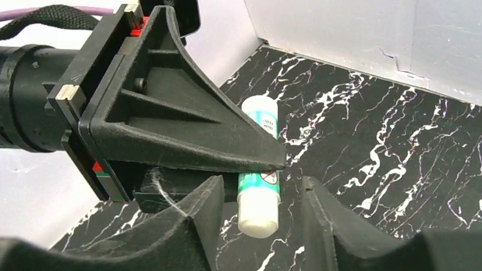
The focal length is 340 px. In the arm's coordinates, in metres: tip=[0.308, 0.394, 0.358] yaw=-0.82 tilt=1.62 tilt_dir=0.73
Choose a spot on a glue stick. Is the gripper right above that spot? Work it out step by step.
Glue stick: pixel (257, 197)
Spot straight below the gripper: (261, 185)
Gap right in the picture ~ -0.001 m
Gap up in the picture ~ -0.006 m
Picture right, in the arm's axes = (cos(yaw), sin(yaw)) = (cos(-0.82), sin(-0.82)) = (0.682, -0.731)
Picture up, in the arm's axes = (-sin(yaw), cos(yaw)) = (0.731, 0.682)
Move = gap right * picture right + gap up * picture up = -0.001 * (0.682, -0.731) + (-0.006) * (0.731, 0.682) = (-0.005, -0.003) m
New position = tip + move = (0.308, 0.394) + (-0.005, -0.003) = (0.303, 0.391) m
Length of the move = sqrt((-0.005)**2 + (-0.003)**2) = 0.006 m
Lined up (within 0.02 m)? 0.006 < 0.02, so yes
